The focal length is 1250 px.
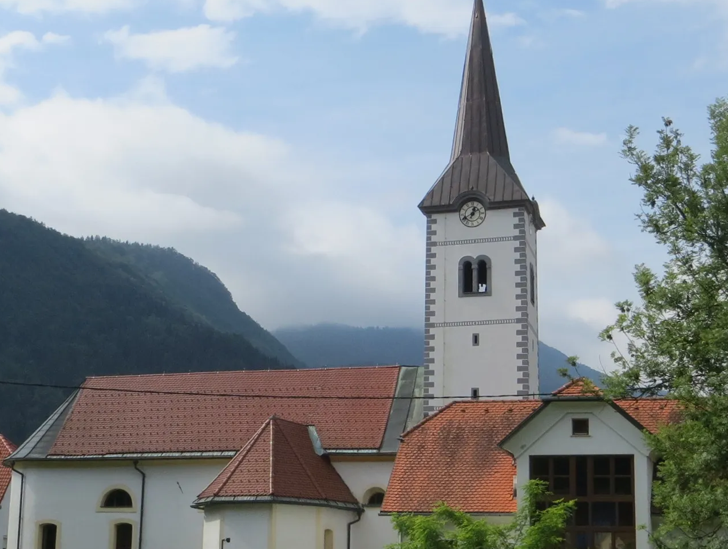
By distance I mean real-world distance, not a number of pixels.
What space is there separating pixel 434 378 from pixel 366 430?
314 cm

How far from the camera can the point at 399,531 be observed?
2281cm

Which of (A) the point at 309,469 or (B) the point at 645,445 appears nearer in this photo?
(B) the point at 645,445

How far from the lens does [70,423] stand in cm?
4359

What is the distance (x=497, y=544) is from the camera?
20670 millimetres

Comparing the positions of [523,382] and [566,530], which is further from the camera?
[523,382]

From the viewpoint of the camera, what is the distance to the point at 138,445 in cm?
4210

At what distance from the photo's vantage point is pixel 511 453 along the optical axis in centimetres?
3014

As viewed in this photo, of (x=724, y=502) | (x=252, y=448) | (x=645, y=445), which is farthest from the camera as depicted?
(x=252, y=448)

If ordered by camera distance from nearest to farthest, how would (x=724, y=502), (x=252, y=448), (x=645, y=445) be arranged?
(x=724, y=502) → (x=645, y=445) → (x=252, y=448)

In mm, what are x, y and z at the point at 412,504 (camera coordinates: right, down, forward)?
(1264, 5947, 32188)

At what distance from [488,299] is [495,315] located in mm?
635

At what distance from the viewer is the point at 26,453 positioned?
4268cm

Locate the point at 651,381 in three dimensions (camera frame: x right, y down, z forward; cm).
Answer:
(510, 190, 2219)

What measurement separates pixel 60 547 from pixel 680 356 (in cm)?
2696

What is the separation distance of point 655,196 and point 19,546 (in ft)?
92.7

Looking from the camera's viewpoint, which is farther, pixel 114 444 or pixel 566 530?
pixel 114 444

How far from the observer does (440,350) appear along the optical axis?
42779mm

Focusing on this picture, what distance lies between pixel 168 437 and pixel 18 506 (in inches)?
232

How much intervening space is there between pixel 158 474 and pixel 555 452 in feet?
55.1

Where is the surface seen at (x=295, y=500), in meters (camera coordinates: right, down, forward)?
(-1.99, 6.56, 36.19)

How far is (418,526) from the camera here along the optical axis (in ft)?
69.5

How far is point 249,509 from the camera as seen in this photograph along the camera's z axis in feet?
117
